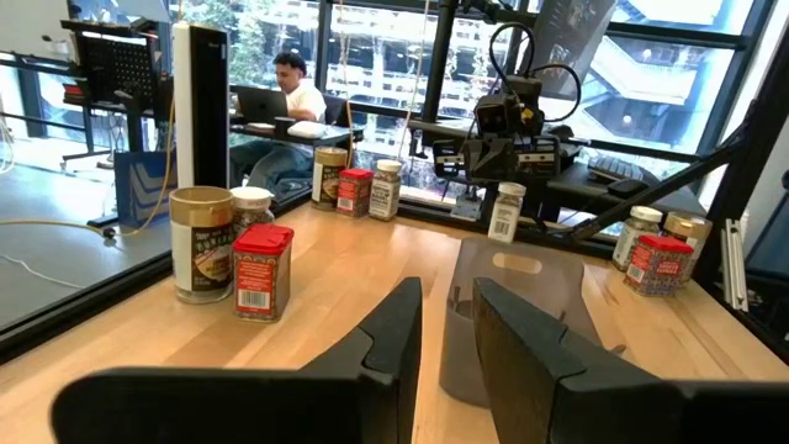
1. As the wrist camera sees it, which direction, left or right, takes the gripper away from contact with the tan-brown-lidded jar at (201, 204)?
Right.
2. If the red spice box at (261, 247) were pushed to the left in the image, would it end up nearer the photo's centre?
No.
